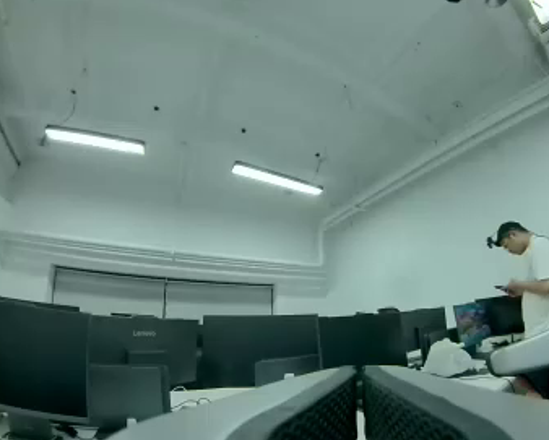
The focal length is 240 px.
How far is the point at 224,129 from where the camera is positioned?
10.450ft

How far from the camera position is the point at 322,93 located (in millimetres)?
2566

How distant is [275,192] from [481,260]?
3.271 m

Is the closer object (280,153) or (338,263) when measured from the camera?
(280,153)

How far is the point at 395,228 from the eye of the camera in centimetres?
308.2

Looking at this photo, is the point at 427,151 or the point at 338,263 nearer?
the point at 427,151

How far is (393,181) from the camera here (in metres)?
2.979

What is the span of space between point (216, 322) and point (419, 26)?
9.020 ft

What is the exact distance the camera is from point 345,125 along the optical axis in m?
2.924

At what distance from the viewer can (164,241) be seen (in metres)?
3.632

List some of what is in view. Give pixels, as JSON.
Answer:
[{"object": "person", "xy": [535, 281]}]

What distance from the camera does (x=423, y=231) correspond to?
263.7 centimetres

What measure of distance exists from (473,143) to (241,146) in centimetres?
283.4

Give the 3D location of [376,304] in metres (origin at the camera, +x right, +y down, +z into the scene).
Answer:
(1.387, 1.202, 3.111)

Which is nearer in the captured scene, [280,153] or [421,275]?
[421,275]

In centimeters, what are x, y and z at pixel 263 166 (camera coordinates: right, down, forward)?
(-16.7, -78.1, 368.6)

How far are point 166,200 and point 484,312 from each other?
4.274 metres

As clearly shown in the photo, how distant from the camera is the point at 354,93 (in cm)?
247.7
